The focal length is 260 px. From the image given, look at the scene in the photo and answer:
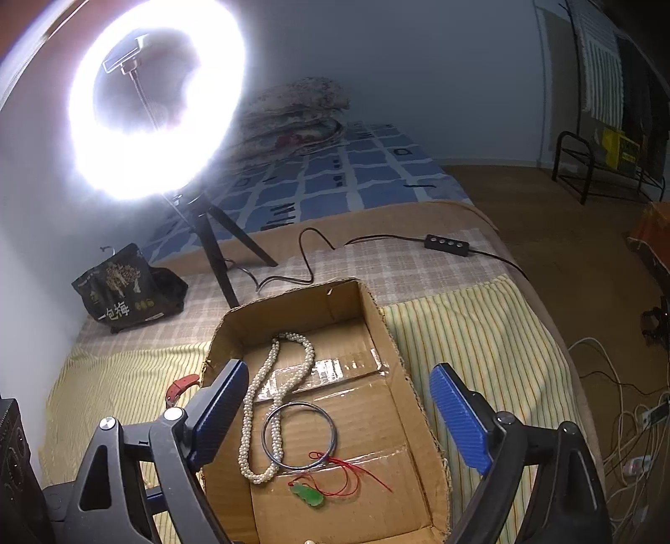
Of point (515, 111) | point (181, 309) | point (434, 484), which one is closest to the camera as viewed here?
point (434, 484)

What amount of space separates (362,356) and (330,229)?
10.63 inches

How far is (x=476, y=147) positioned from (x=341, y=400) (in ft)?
5.724

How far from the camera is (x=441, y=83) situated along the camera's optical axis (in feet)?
3.374

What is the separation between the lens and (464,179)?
124.8 centimetres

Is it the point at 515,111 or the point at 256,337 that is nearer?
the point at 256,337

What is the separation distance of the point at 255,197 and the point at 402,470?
2.437 ft

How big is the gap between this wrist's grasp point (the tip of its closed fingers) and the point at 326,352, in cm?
15.2

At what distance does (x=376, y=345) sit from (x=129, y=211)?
92.0 cm

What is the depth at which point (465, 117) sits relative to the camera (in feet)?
3.835

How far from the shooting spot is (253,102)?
75.4 centimetres

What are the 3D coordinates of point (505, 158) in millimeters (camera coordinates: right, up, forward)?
(1162, 913, 1325)

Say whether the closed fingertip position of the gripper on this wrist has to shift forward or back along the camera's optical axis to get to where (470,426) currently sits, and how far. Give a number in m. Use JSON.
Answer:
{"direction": "back", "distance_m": 0.057}

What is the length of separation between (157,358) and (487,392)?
1.447 feet

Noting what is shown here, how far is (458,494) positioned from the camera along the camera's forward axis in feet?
0.488

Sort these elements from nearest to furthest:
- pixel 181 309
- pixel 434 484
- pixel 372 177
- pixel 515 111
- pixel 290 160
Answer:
pixel 434 484
pixel 181 309
pixel 372 177
pixel 290 160
pixel 515 111

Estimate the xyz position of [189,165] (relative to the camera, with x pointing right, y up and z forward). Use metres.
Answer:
(-0.181, 0.153, 0.250)

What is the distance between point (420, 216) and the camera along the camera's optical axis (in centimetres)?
44.1

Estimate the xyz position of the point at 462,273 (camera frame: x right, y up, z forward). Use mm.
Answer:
(171, 23, 322)

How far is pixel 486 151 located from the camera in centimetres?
131.5

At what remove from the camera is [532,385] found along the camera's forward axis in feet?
0.633

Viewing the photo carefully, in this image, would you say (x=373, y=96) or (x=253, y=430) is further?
(x=373, y=96)

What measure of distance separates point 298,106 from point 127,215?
72.6 cm

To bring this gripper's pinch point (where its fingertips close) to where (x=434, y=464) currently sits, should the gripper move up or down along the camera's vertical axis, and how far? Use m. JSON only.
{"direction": "down", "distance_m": 0.083}

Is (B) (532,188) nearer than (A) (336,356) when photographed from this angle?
No

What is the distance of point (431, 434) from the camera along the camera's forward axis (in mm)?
146

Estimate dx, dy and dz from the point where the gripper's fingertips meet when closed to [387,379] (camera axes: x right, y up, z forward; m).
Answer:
(0.047, -0.049, 0.107)
